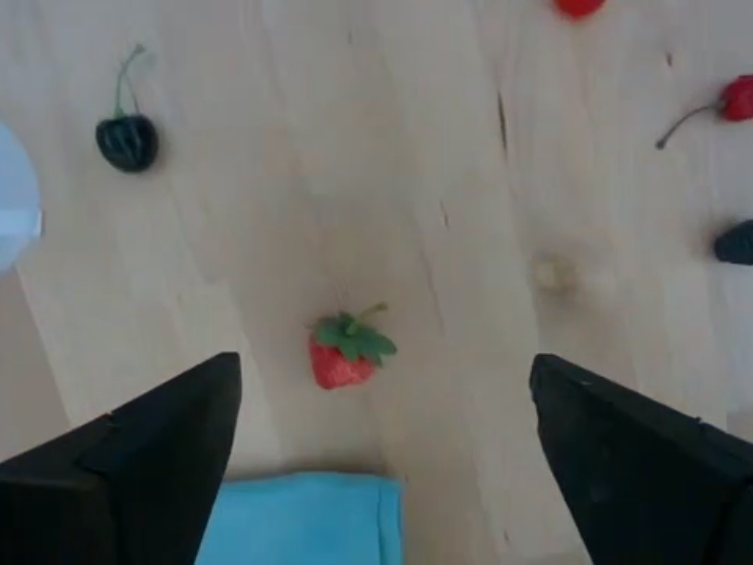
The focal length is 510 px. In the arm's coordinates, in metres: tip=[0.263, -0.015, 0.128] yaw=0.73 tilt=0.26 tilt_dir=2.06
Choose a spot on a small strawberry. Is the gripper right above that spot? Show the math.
Small strawberry: pixel (349, 347)
Where the gripper would land: (346, 301)
Error right in the picture ≈ -0.001 m
Error up in the picture ≈ -0.018 m
Picture right, in the arm's axes = (cos(yaw), sin(yaw)) = (cos(0.73), sin(0.73)) = (0.745, 0.667)
Picture up, in the arm's axes = (-sin(yaw), cos(yaw)) = (-0.667, 0.745)
Move = error right × picture right + error up × picture up = -0.001 × (0.745, 0.667) + (-0.018) × (-0.667, 0.745) = (0.011, -0.014) m
Goal = tip + move = (0.263, -0.015) + (0.011, -0.014) = (0.274, -0.029) m
Length of the move = √(0.011² + (-0.014)²) = 0.018 m
Lined up (within 0.02 m)? 0.018 < 0.02, so yes
